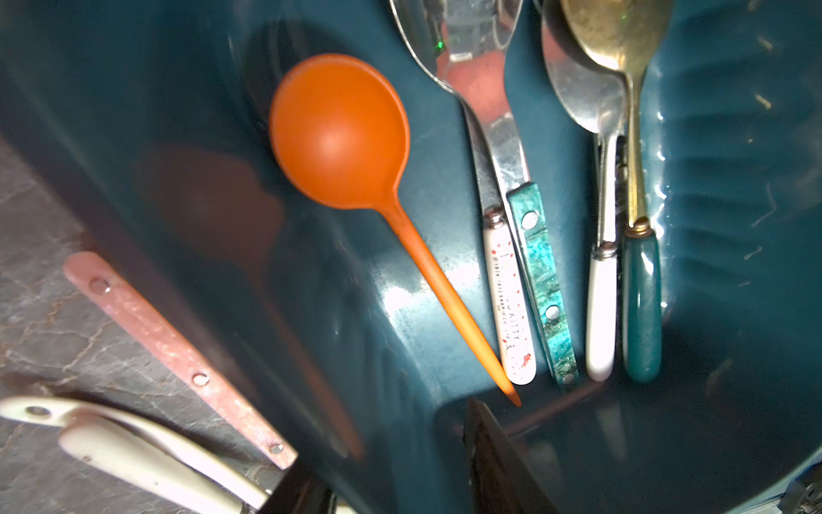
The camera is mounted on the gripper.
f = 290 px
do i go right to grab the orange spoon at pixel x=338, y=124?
Nope.
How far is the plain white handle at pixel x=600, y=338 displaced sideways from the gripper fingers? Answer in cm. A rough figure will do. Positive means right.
+9
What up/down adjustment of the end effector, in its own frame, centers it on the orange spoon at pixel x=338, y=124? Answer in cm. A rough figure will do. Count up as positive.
+8
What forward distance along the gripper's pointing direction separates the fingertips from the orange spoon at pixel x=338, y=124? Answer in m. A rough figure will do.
0.03
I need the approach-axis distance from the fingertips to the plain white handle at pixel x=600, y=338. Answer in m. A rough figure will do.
0.04
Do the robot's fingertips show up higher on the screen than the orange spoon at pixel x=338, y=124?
Nope.
